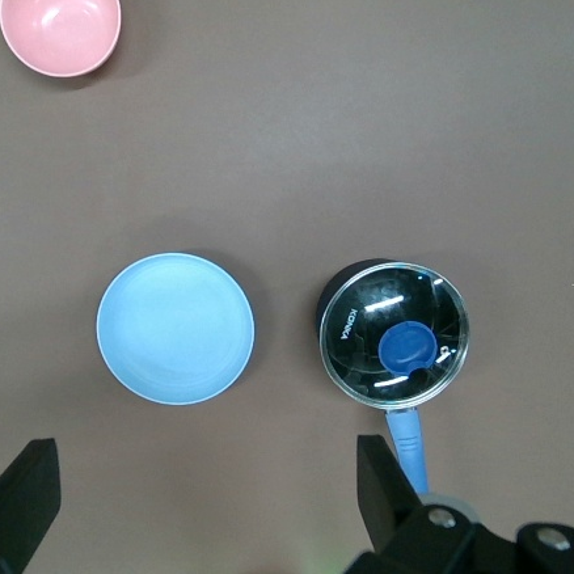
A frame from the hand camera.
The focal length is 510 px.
Which side should I shove the light blue plate at (176,317) from, right or left, so it slides out of the frame across the more distant side edge?

Left.

To put the light blue plate at (176,317) dead centre, is aiming the camera a bit more to the left the correct fix?

Yes.

